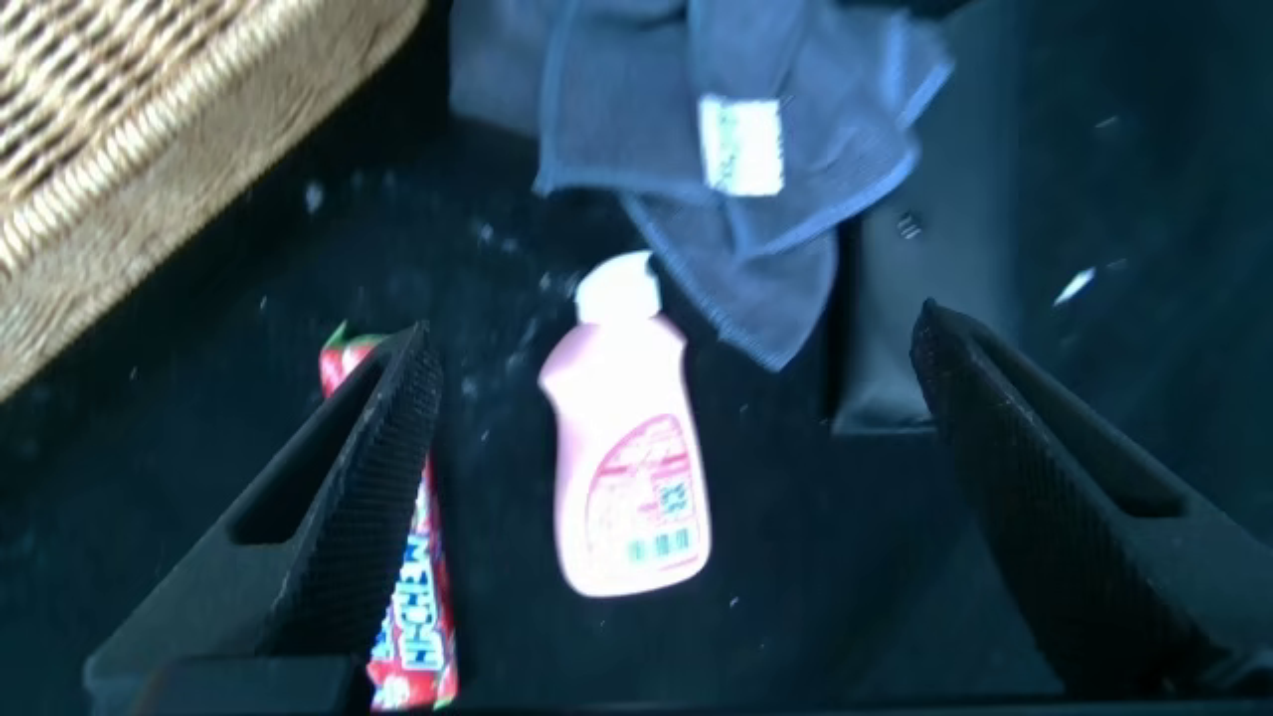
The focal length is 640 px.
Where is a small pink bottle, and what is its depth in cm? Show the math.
Position in the image: (633, 528)
Edge pixels: (595, 269), (641, 590)
Size in pixels = √((641 − 595)² + (590 − 269)²) = 324 px
Actual size ≈ 11.1 cm
Distance from the camera = focal length × actual size / size in pixels = 640 × 11.1 / 324 = 21.9 cm
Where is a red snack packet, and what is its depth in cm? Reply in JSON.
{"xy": [412, 675], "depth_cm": 21.6}
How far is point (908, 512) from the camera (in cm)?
27.9
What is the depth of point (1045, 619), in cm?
8.3
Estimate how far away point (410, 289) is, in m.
0.223
